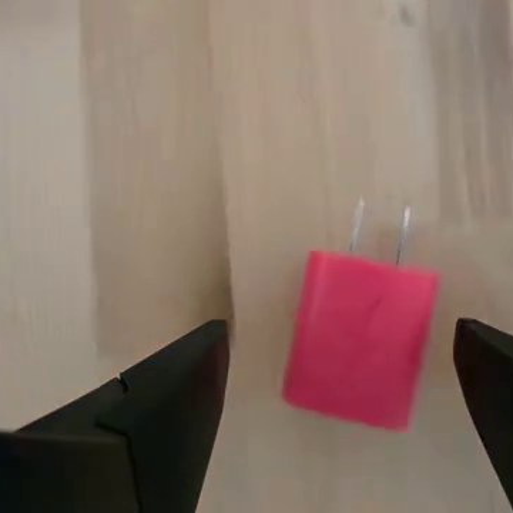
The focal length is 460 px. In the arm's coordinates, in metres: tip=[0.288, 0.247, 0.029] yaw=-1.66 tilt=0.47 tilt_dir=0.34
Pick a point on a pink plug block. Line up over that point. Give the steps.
Pink plug block: at (358, 338)
Where the gripper would land: (340, 335)
Error right in the image ≈ 0.005 m
Error up in the image ≈ -0.001 m
Image right, in the arm's axes = (cos(yaw), sin(yaw)) = (cos(-1.66), sin(-1.66)) = (-0.089, -0.996)
Image up, in the arm's axes = (-sin(yaw), cos(yaw)) = (0.996, -0.089)
Move = error right · image right + error up · image up = 0.005 · (-0.089, -0.996) + (-0.001) · (0.996, -0.089) = (-0.001, -0.005) m
Target = tip + move = (0.288, 0.247) + (-0.001, -0.005) = (0.287, 0.242) m
Length of the move = √((-0.001)² + (-0.005)²) = 0.005 m
Lined up before the move (within 0.02 m)? 0.005 < 0.02, so yes
